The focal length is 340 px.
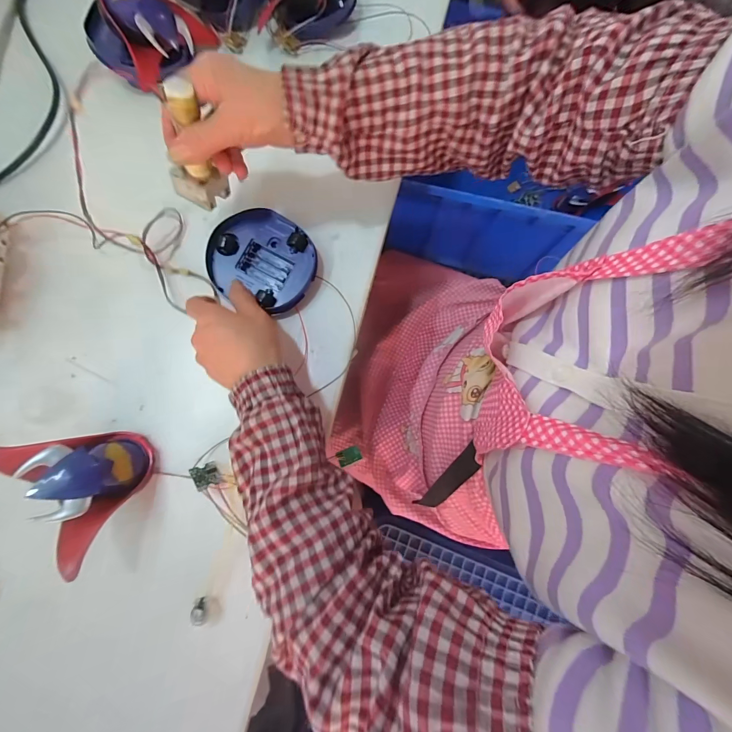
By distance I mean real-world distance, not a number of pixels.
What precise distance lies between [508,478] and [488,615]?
82mm

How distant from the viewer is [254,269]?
37.5 centimetres

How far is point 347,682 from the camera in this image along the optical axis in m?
0.190

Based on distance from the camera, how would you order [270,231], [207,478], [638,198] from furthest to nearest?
[270,231], [207,478], [638,198]

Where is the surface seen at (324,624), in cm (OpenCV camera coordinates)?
(-2.5, 15.4, 20.3)

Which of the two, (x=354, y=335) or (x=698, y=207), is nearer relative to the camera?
(x=698, y=207)

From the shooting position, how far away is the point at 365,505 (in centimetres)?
69.6

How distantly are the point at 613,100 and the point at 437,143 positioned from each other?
0.133 m

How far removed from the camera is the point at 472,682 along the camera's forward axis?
0.164 metres

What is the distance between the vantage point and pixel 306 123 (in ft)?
0.901

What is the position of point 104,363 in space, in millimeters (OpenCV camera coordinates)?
(-276, -3, 360)

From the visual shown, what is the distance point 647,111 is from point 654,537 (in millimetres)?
257

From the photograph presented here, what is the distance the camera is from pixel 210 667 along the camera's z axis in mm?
347

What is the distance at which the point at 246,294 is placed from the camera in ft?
1.061

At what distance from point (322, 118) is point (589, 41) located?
194mm

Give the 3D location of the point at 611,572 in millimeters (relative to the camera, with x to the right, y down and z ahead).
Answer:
(116, 97, 160)

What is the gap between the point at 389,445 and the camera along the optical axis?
20.04 inches

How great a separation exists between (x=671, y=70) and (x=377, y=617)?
37.7cm

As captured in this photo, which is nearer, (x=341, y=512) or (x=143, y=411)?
(x=341, y=512)

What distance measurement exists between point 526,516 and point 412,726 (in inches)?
4.90

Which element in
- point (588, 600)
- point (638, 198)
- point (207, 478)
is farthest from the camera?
point (207, 478)

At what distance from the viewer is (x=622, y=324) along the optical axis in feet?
0.758
